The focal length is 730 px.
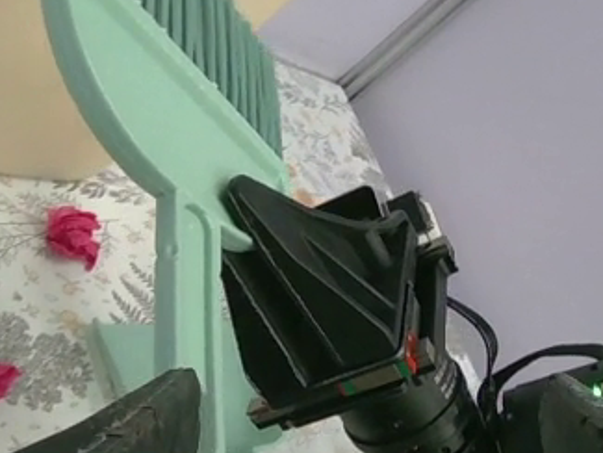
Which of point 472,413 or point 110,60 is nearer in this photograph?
point 110,60

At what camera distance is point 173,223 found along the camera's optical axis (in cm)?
20.7

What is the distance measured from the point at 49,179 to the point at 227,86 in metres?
0.37

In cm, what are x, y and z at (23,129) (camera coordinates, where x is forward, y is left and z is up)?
(51.4, 18.6, 6.4)

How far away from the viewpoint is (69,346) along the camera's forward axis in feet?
1.69

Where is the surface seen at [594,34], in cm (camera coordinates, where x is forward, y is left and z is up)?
(89.0, -36.5, 23.9)

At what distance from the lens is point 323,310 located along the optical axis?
25.0 centimetres

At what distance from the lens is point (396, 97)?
107.7 cm

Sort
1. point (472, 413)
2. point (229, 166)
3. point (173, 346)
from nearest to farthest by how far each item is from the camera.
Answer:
point (173, 346)
point (229, 166)
point (472, 413)

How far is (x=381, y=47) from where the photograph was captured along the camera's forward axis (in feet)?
3.53

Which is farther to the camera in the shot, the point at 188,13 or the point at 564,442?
the point at 188,13

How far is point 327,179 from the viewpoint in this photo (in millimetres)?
906

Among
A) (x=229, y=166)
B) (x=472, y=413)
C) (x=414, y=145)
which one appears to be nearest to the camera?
(x=229, y=166)

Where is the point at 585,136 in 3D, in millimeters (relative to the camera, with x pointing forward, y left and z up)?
(883, -354, 112)

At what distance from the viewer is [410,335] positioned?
269mm

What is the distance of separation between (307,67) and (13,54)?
2.108 ft

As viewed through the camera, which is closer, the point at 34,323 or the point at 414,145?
the point at 34,323

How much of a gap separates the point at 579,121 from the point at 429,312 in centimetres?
69.0

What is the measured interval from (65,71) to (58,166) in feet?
1.30

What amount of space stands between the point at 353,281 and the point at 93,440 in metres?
0.17

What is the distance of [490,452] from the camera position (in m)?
0.32

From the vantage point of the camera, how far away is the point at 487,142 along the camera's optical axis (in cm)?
97.1

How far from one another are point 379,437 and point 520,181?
0.70 metres
